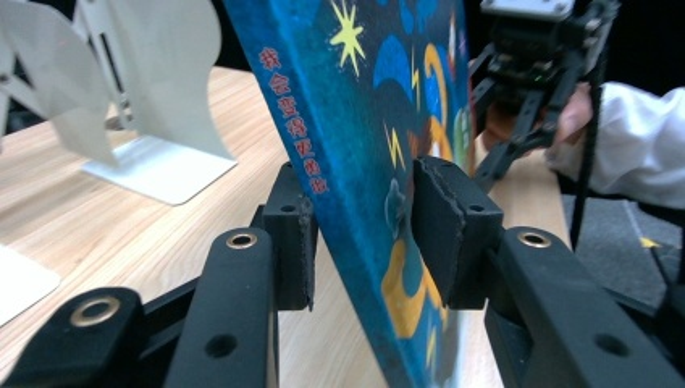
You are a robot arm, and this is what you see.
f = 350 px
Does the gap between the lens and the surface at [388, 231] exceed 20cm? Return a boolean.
false
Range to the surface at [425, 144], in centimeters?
13.9cm
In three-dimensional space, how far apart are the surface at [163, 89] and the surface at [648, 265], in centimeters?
153.1cm
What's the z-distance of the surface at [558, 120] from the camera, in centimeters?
24.3cm
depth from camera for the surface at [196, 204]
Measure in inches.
12.5in
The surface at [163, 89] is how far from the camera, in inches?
14.3in
